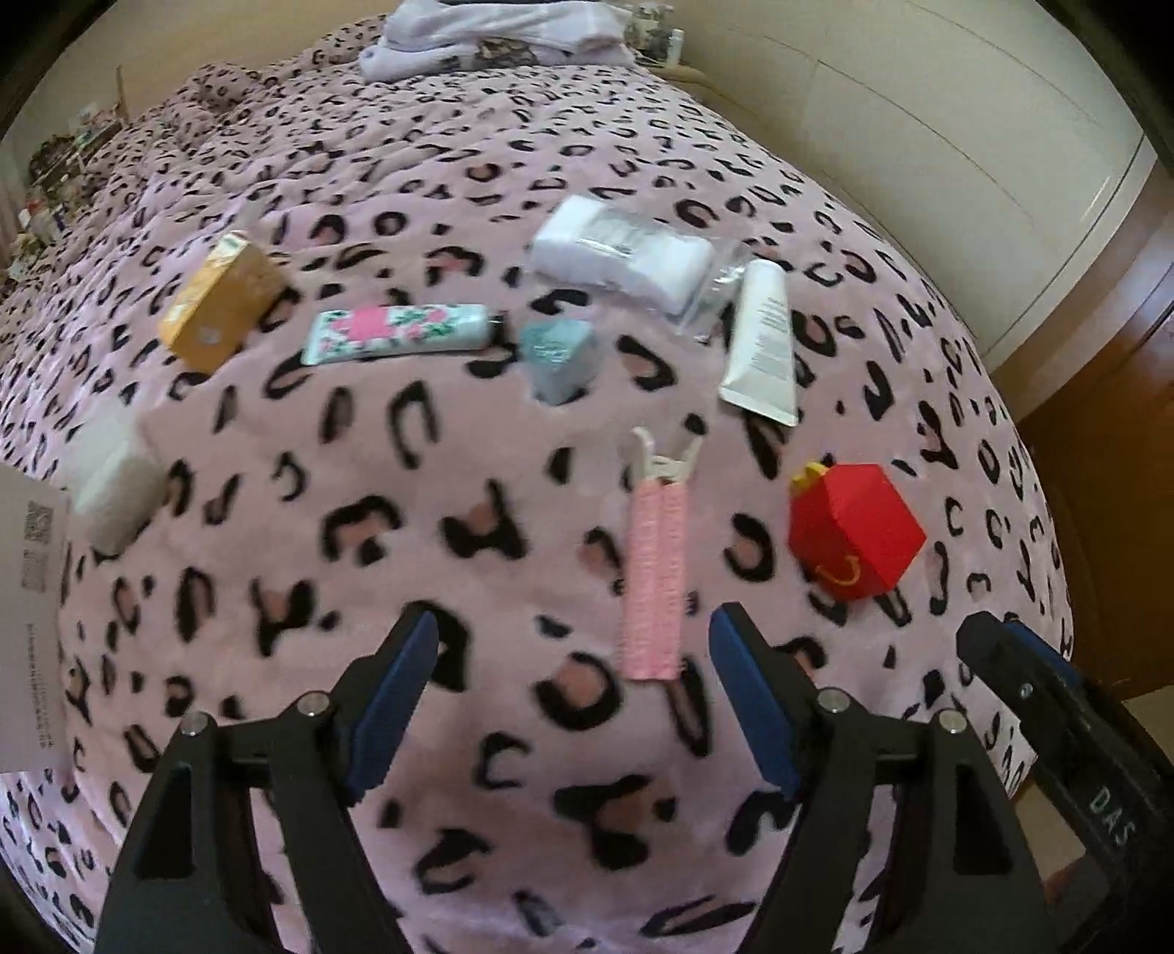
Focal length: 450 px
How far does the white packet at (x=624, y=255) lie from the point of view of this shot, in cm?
21.1
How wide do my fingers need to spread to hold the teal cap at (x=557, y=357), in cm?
3.6
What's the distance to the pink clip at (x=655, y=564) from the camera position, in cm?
17.6
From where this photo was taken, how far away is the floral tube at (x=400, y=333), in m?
0.208
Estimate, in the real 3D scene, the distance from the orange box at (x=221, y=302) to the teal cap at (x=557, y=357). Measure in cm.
20.7
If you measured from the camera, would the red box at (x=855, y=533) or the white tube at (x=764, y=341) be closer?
red box
